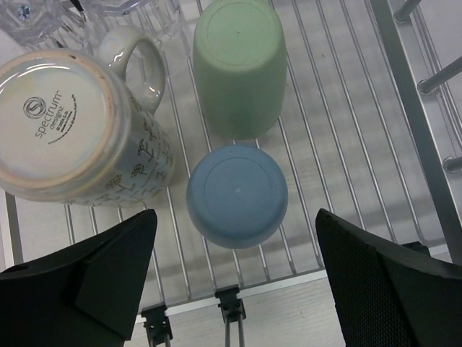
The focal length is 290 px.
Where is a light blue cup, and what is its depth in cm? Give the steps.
Location: (238, 195)
Edge pixels: (237, 145), (237, 248)
Size in the image = 248 - 145 = 103 px
Physical size: about 5.7 cm
Distance = focal length * physical size / size in the image = 290 * 5.7 / 103 = 16.0 cm
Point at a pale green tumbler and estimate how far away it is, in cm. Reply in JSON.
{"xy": [240, 52], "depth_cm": 16.5}
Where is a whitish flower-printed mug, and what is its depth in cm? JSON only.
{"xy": [82, 142], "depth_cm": 14.6}
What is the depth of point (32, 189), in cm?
14.3
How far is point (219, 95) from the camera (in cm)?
18.8
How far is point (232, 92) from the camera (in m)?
0.181
